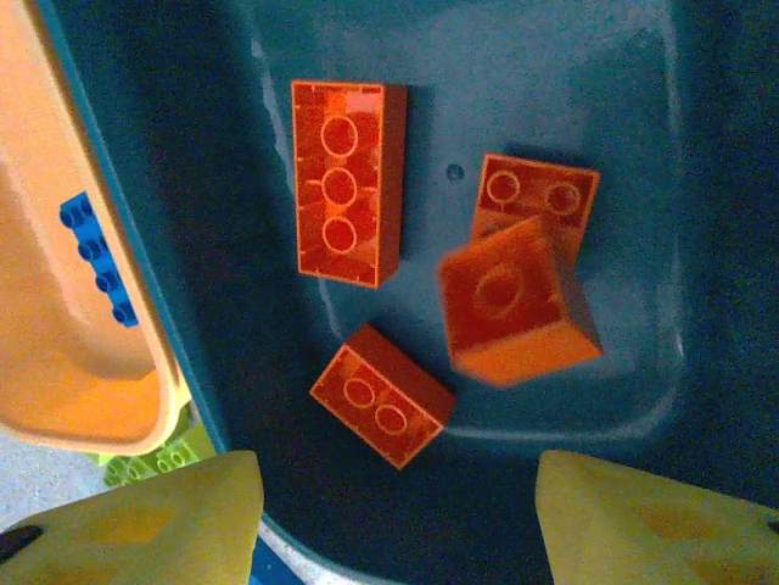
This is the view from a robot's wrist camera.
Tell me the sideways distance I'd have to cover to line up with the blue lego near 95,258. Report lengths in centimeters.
Left 13.1 cm
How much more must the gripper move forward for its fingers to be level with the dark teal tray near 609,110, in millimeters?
About 78 mm
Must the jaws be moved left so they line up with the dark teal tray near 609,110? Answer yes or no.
No
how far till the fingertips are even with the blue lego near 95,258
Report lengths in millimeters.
About 124 mm
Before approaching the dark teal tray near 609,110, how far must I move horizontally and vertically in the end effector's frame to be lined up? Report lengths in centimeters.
Right 6.1 cm, up 6.0 cm
